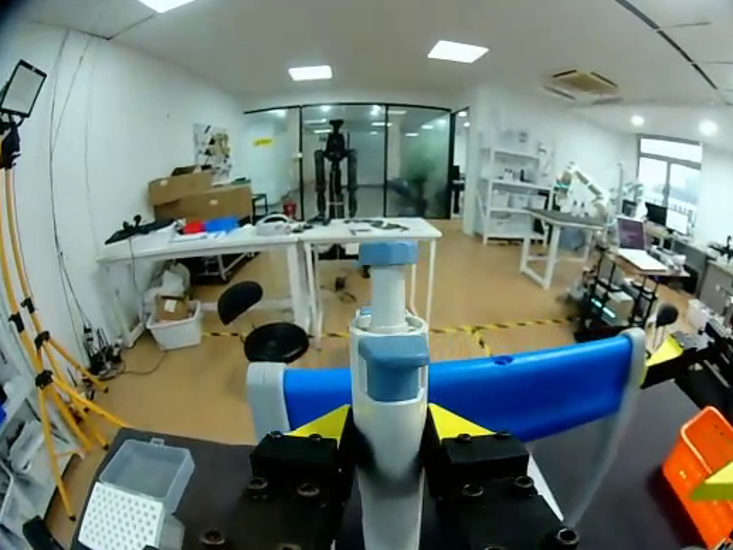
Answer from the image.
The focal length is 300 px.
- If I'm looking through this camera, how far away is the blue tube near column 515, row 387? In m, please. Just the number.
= 0.164
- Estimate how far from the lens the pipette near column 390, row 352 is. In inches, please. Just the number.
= 3.2
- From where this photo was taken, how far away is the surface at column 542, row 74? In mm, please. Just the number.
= 2754
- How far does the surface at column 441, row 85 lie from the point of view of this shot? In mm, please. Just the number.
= 4329
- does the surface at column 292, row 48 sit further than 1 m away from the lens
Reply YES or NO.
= YES.
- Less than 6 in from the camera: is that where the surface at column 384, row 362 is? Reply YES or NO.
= YES.
